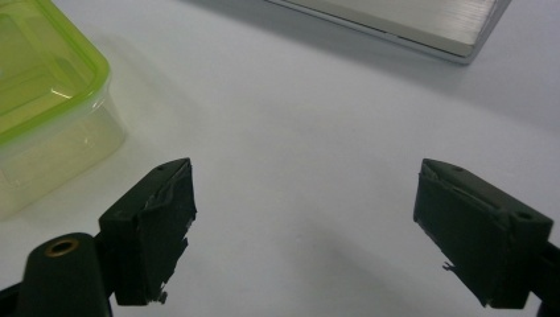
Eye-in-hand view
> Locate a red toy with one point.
I'd need a view that shows the red toy, and this one doesn't.
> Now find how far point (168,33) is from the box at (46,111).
6.1 in
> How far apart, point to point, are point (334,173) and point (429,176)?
3.3 in
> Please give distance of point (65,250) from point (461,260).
3.8 in
